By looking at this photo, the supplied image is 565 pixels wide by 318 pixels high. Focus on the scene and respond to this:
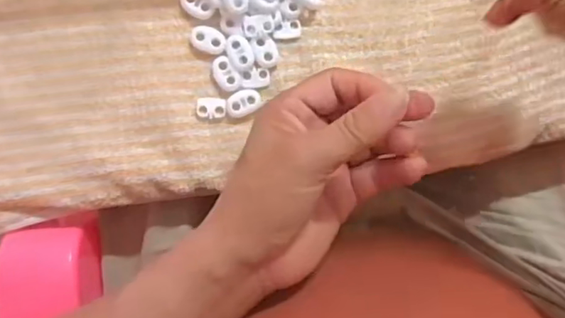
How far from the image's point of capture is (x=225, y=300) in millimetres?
297

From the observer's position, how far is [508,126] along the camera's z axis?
0.363m

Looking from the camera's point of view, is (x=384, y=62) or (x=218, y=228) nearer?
(x=218, y=228)

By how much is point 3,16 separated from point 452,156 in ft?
0.969

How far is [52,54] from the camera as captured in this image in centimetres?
34.4

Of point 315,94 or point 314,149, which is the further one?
point 315,94

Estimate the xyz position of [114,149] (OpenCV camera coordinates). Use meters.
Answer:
(-0.103, -0.006, 0.343)

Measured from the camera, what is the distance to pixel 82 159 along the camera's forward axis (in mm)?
340

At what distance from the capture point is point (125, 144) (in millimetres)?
344

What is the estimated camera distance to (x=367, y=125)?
0.277 meters

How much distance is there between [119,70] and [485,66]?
0.237 metres

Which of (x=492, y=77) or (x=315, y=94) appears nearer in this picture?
(x=315, y=94)

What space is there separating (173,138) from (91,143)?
50mm

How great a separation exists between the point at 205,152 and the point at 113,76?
0.242 feet

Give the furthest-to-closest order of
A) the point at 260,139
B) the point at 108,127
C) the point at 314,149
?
the point at 108,127, the point at 260,139, the point at 314,149

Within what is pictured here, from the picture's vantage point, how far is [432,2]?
0.368m

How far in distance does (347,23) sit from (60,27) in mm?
181

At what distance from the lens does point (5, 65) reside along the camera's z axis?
341mm

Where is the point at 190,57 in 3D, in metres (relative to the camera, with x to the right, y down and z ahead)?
(-0.058, -0.063, 0.352)

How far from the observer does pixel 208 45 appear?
0.348 meters

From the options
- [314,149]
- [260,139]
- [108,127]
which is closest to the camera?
[314,149]

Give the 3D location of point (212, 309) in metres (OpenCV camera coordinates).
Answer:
(-0.037, 0.080, 0.297)

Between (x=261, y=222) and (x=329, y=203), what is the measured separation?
60 mm
